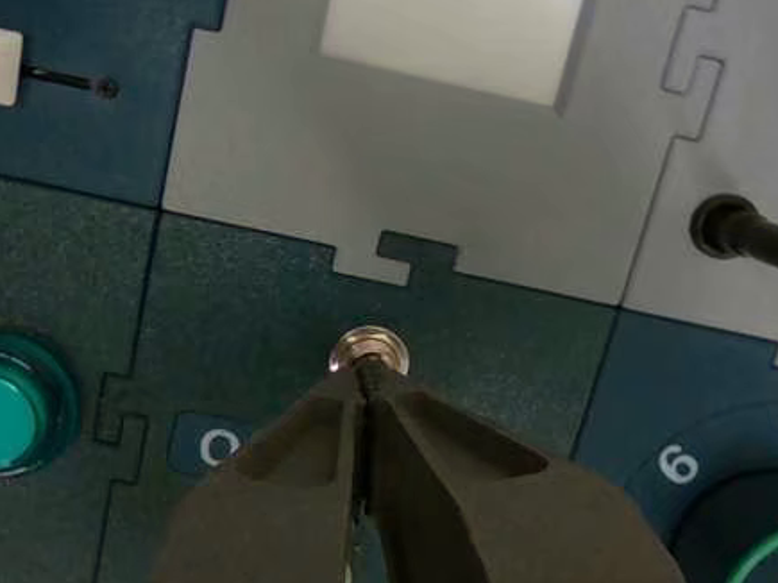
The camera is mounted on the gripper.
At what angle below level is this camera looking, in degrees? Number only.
74

